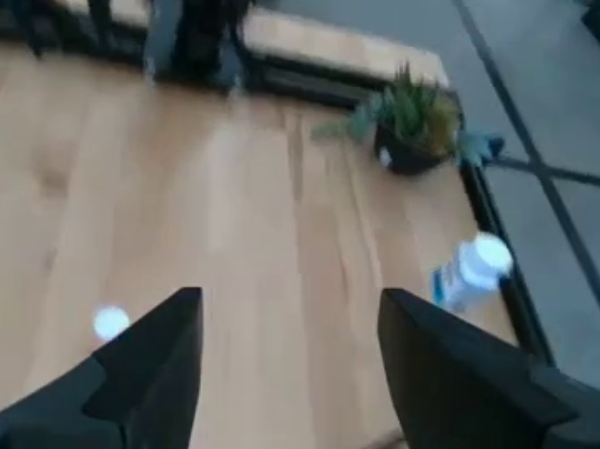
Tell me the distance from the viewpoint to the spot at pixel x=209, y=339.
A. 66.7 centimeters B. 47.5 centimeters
B

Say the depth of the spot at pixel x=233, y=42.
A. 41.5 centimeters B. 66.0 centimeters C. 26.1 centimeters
B

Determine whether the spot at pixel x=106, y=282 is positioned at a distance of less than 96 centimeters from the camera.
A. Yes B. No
A

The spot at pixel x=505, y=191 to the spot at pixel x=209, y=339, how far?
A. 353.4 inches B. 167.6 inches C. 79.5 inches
C

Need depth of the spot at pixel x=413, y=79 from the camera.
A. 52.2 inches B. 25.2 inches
B

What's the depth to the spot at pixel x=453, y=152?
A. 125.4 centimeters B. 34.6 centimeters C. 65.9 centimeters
C

